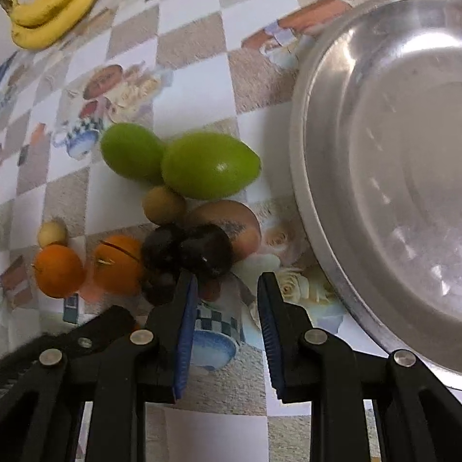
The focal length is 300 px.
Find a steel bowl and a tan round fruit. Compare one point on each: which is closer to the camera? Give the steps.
Steel bowl: pixel (453, 146), depth ≈ 13.1 cm
Tan round fruit: pixel (164, 205), depth ≈ 16.7 cm
Depths: 13.1 < 16.7
Closer: steel bowl
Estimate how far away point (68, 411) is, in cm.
5.6
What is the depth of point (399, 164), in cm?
14.2
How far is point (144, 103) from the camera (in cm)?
22.7
